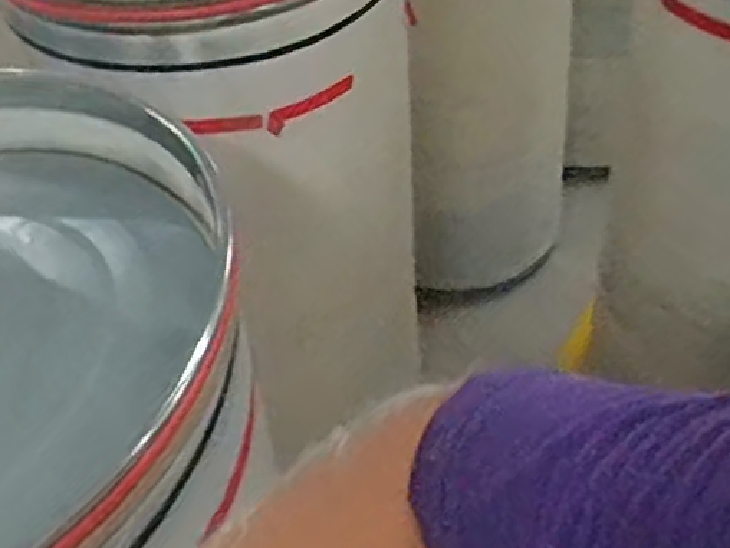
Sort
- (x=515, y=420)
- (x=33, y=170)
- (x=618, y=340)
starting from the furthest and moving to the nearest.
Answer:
1. (x=618, y=340)
2. (x=33, y=170)
3. (x=515, y=420)

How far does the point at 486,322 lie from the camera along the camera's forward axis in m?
2.162

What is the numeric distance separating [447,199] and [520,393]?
5.960 feet

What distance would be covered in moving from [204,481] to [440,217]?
1633 mm

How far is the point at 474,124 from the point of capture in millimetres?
2074

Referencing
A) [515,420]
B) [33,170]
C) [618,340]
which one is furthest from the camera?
[618,340]

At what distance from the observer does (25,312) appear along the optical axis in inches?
26.48

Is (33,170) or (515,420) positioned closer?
(515,420)

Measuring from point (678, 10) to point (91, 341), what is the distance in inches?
31.40

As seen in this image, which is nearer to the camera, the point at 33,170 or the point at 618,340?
the point at 33,170

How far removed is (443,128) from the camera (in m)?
2.078

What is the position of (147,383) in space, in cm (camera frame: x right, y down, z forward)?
(-14.4, 7.0, 60.7)

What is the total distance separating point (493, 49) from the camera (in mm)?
1967

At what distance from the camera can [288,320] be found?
110.7 centimetres

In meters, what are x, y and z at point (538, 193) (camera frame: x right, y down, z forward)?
(0.418, -0.199, 2.187)

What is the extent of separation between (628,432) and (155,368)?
14.49 inches

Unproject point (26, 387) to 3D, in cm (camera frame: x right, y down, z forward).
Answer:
(-23.0, 7.5, 62.4)

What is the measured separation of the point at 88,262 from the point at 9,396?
4.87 inches

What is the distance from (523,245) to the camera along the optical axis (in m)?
2.226

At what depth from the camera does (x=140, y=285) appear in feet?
2.208

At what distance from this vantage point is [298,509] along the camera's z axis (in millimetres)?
375

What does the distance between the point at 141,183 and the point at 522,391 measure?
500 millimetres
